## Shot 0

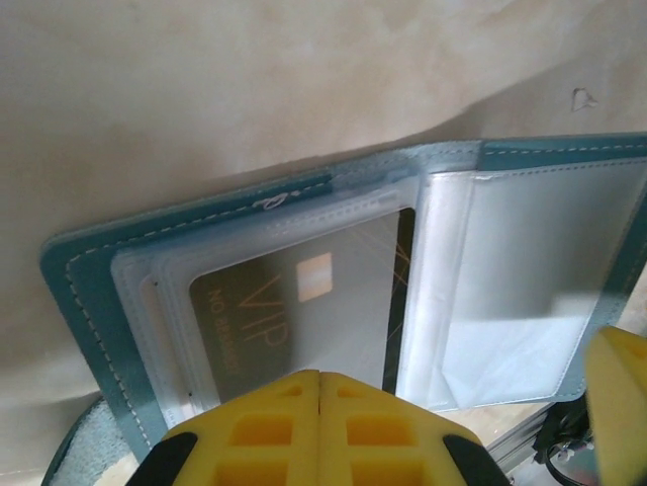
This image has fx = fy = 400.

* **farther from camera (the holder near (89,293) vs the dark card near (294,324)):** the dark card
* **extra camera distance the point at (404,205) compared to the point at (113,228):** 24mm
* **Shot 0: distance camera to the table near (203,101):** 71mm
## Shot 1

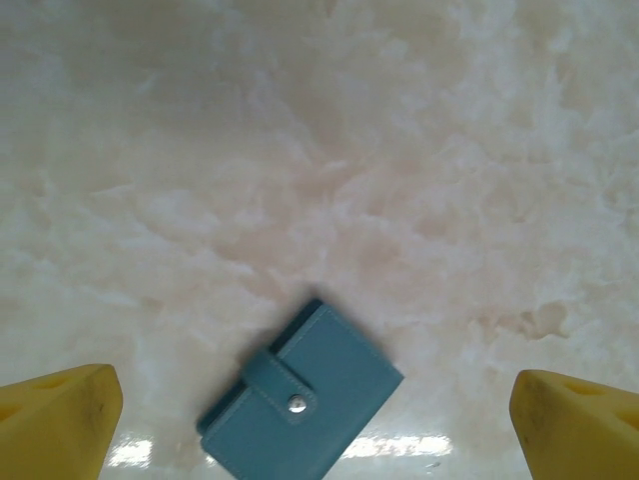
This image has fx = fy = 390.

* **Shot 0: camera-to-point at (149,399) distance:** 88mm
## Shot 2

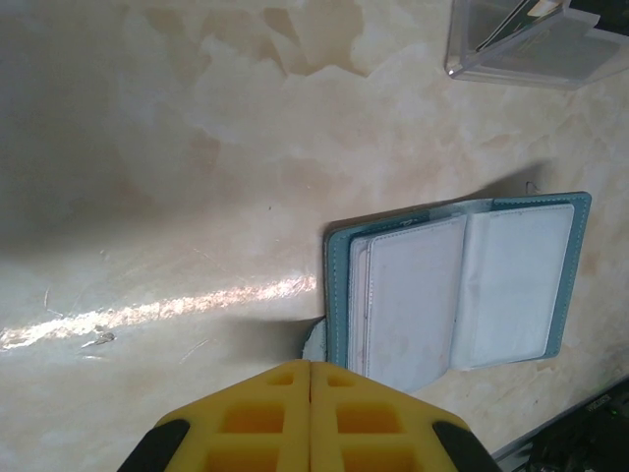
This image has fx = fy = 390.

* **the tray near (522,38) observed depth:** 147mm
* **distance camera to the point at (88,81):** 107mm
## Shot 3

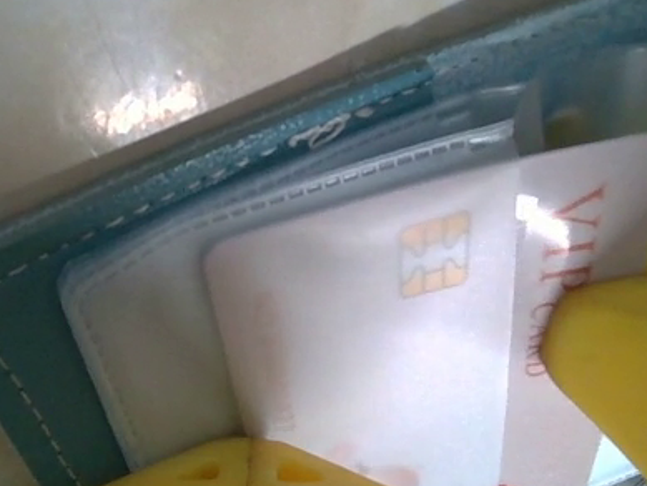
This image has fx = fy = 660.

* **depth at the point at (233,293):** 73mm
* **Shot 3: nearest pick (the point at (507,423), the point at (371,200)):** the point at (371,200)
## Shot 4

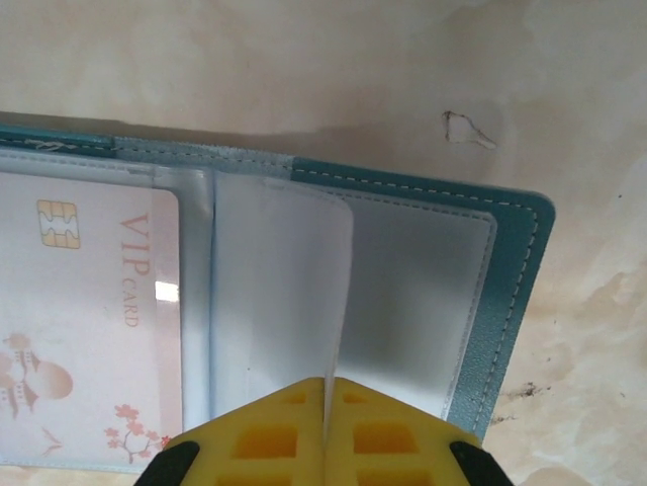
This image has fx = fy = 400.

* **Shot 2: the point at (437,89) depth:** 169mm
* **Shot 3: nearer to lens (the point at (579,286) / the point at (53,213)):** the point at (53,213)
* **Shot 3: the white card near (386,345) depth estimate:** 87mm
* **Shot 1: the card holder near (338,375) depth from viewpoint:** 225mm
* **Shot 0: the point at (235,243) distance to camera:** 79mm
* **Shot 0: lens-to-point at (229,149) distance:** 78mm
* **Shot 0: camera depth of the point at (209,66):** 69mm
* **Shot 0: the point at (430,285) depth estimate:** 116mm
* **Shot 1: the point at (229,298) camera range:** 230mm
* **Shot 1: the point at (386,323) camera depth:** 255mm
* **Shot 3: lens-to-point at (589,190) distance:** 83mm
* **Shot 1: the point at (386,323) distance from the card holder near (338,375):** 50mm
